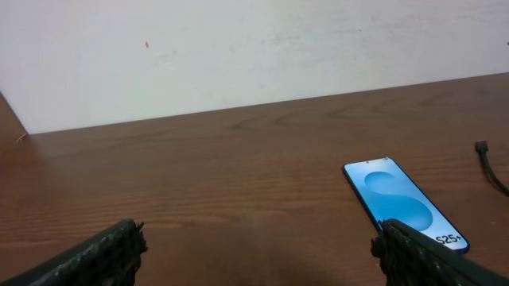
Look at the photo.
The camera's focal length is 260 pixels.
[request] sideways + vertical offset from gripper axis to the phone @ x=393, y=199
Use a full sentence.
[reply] The in-plane displacement from the gripper axis to the phone @ x=393, y=199 amounts to 16.5 centimeters right and 12.4 centimeters down.
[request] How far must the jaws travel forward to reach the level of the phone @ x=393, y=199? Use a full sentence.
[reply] The approach-axis offset between the TCP and the phone @ x=393, y=199 is 17.7 centimeters.
